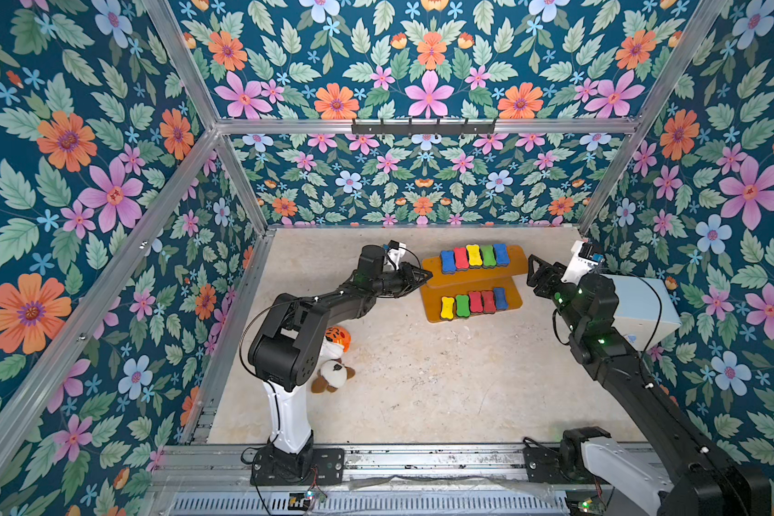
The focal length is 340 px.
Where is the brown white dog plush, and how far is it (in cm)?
(332, 374), 86.5 cm
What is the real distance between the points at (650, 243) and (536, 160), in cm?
40.1
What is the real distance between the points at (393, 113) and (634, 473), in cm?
93.6
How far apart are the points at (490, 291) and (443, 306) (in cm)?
15.6
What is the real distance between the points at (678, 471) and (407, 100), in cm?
91.1
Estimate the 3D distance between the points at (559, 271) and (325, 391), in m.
0.627
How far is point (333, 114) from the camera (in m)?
0.944
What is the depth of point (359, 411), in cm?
84.0
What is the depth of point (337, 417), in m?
0.835
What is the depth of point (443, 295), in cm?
100.6
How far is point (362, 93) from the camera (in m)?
0.897
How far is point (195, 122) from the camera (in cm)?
90.1
